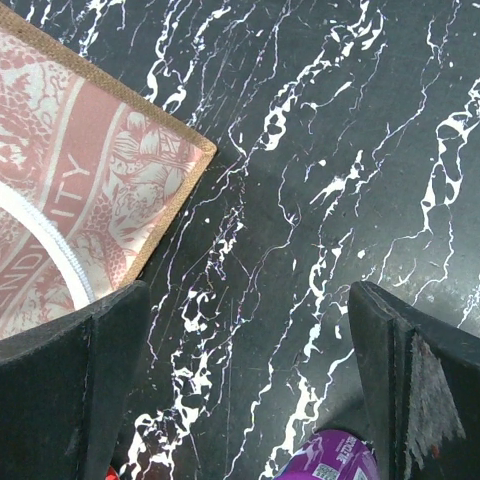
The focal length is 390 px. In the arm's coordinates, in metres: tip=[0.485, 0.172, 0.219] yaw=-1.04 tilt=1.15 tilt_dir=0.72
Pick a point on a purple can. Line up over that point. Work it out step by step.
Purple can: at (333, 455)
Where the gripper would land: (349, 313)
Error right in the image ≈ -0.005 m
Error up in the image ≈ -0.095 m
Image right, in the arm's axes = (cos(yaw), sin(yaw)) = (cos(-1.04), sin(-1.04)) = (0.506, -0.862)
Image up, in the arm's axes = (-sin(yaw), cos(yaw)) = (0.862, 0.506)
Move = error right × image right + error up × image up = -0.005 × (0.506, -0.862) + (-0.095) × (0.862, 0.506) = (-0.084, -0.044) m
Goal = tip + move = (0.485, 0.172) + (-0.084, -0.044) = (0.401, 0.128) m
Distance to move = √((-0.084)² + (-0.044)²) = 0.095 m
Lined up already (within 0.02 m)? 0.095 ≥ 0.02, so no
